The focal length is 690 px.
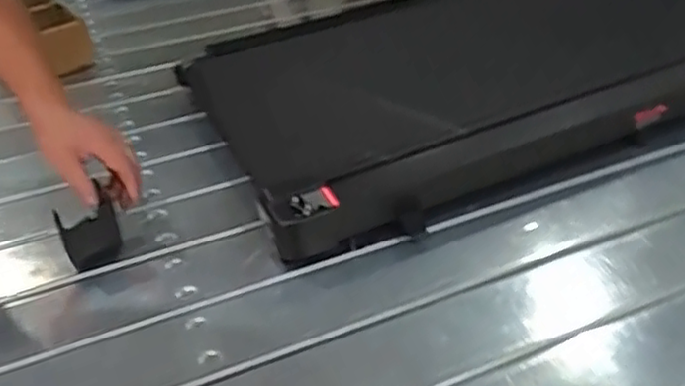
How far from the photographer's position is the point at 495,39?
132.8cm

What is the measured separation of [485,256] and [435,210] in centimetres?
8.3

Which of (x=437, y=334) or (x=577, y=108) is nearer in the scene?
(x=437, y=334)

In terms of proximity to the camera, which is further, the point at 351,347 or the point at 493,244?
the point at 493,244

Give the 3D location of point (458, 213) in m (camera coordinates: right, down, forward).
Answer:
(0.140, 0.024, 0.827)

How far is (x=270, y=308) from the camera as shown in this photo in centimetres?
71.9

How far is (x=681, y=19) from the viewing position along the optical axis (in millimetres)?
1369

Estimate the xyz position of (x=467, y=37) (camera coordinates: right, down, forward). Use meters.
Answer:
(0.237, -0.295, 1.304)

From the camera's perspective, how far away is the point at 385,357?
659 mm

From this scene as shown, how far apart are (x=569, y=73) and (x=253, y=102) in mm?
655

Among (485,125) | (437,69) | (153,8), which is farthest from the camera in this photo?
(153,8)

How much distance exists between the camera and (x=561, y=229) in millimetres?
809

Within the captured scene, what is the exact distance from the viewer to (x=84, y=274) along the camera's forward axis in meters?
0.767

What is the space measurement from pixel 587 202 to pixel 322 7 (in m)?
0.901

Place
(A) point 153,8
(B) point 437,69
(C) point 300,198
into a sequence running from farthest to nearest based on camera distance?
(A) point 153,8, (B) point 437,69, (C) point 300,198

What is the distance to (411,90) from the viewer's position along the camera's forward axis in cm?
127.7

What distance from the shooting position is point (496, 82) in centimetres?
134.2

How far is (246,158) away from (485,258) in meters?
0.506

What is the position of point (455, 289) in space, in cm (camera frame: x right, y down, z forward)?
(11.9, 10.2, 72.6)

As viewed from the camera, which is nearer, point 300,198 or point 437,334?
point 437,334

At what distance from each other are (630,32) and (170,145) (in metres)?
0.933

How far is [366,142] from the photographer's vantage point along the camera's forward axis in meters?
1.247

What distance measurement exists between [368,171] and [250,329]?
0.756ft
